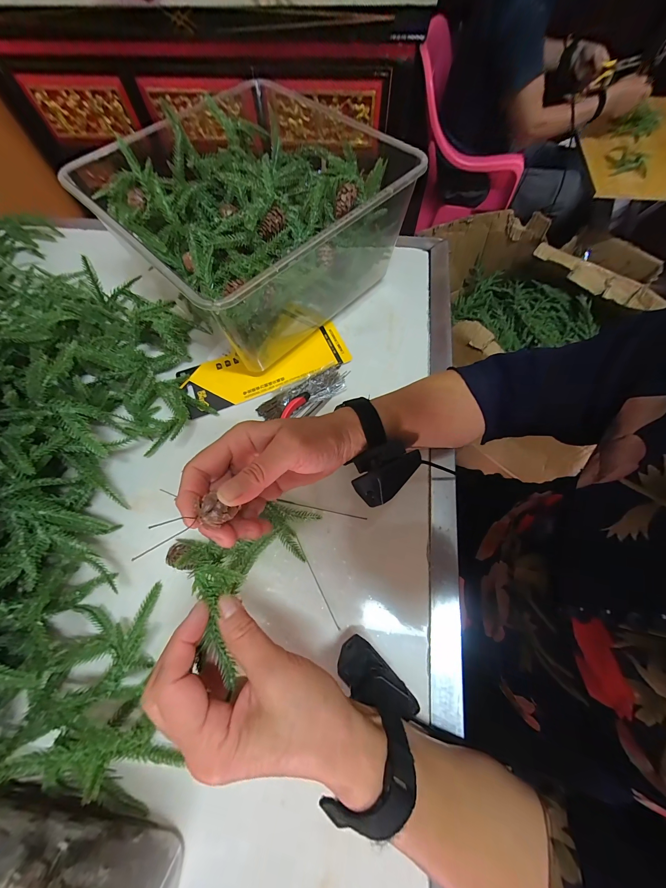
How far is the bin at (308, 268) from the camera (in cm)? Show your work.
Edges: (141, 129), (334, 318)
True size ≈ 34.7 cm
Size in pixels = √((334 - 141)² + (318 - 129)²) = 270 px
Focal length ≈ 300 px
Depth = focal length · true size / size in pixels = 300 · 34.7 / 270 = 38.6 cm
